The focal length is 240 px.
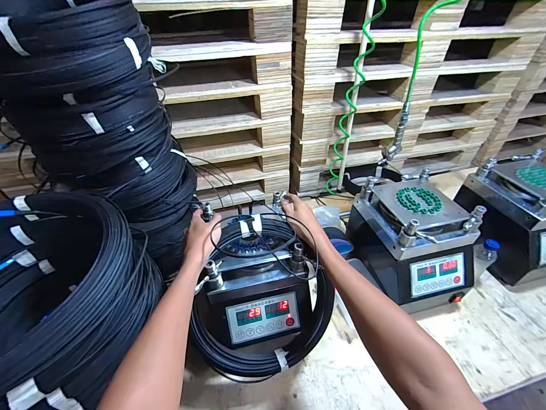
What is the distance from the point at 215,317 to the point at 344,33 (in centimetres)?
91.2

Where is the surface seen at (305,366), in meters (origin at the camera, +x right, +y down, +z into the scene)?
(0.078, 0.391, 0.577)

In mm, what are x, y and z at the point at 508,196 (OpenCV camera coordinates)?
(673, -23, 685)

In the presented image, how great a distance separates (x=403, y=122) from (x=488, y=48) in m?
0.794

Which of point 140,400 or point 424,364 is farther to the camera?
point 424,364

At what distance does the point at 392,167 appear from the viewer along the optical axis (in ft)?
3.849

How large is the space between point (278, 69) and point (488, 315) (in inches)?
38.53

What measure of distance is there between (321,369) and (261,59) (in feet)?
2.988

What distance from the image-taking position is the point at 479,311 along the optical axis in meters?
0.678

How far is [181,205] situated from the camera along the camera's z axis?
0.708 metres

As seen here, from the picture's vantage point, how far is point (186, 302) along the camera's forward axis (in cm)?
34.5

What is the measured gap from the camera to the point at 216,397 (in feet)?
1.760

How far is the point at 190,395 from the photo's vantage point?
534 millimetres

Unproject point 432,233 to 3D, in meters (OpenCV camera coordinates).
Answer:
(0.390, 0.069, 0.583)

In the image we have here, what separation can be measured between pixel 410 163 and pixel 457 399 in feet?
4.172

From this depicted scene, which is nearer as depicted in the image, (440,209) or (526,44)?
(440,209)

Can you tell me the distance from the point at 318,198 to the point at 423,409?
0.829 metres

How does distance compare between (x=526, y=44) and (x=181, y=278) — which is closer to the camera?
(x=181, y=278)

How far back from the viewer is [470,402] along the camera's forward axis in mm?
244

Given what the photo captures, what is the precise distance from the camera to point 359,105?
3.212ft

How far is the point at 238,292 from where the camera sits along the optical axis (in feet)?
1.668

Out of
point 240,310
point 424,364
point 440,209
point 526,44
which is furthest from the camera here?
point 526,44

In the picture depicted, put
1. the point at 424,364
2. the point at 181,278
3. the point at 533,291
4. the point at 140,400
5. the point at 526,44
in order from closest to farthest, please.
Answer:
the point at 140,400 → the point at 424,364 → the point at 181,278 → the point at 533,291 → the point at 526,44
